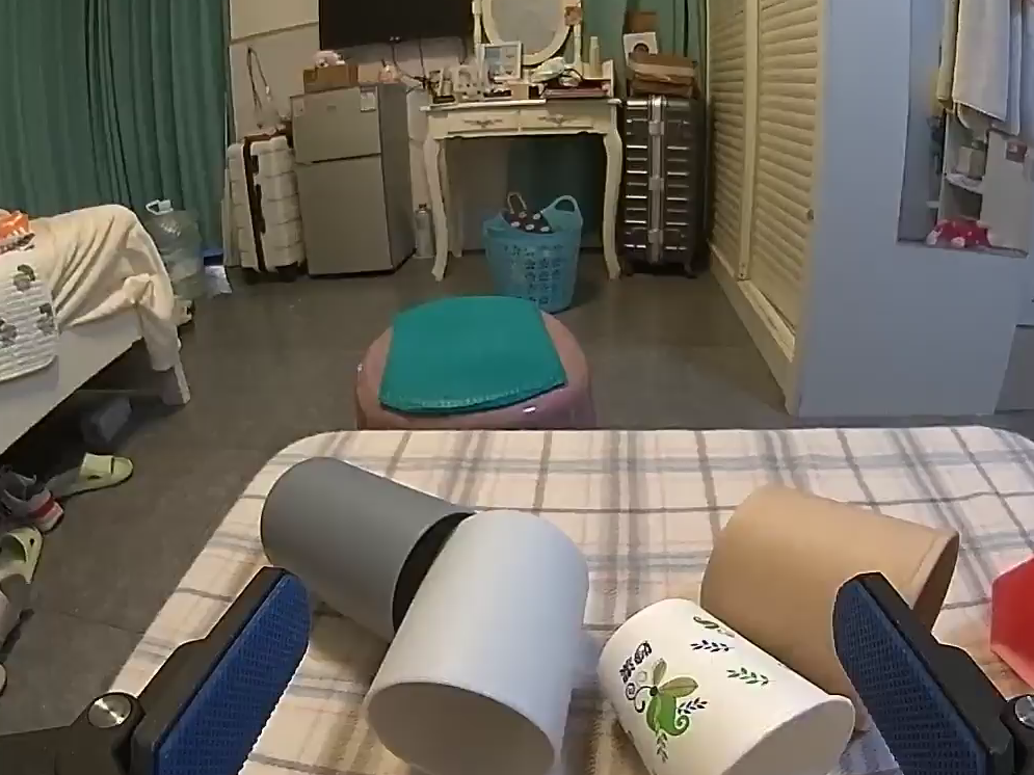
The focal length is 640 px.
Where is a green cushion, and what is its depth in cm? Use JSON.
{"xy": [457, 351], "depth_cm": 70.1}
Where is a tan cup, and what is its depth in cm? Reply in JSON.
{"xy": [787, 553], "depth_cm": 23.7}
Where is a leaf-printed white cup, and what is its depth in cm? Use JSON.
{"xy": [735, 736], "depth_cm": 16.8}
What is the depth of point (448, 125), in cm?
228.4
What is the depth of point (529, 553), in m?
0.252
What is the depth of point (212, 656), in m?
0.076
